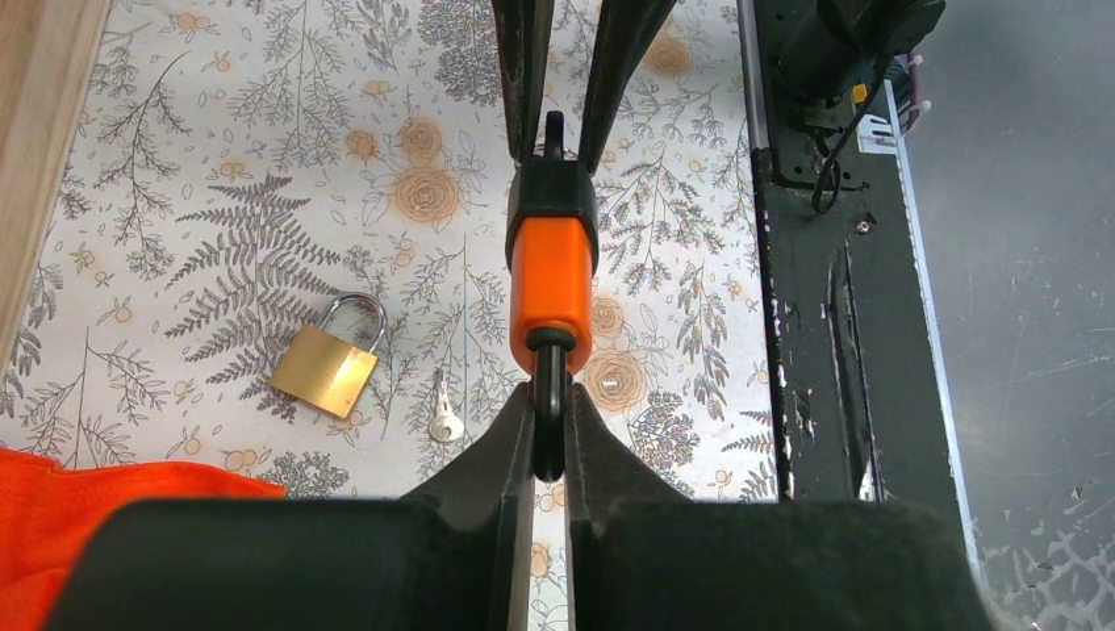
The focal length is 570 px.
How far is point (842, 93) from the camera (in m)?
0.427
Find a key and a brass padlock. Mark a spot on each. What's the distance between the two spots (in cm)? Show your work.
Key: at (447, 426), depth: about 33.5 cm
Brass padlock: at (322, 371), depth: about 31.4 cm
Offset across the image: about 7.4 cm
Depth offset = 33.5 - 31.4 = 2.1 cm
Total distance = sqrt(offset across the image^2 + depth offset^2) = sqrt(7.4^2 + 2.1^2) = 7.7 cm
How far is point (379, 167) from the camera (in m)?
0.372
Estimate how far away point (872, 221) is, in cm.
41.8
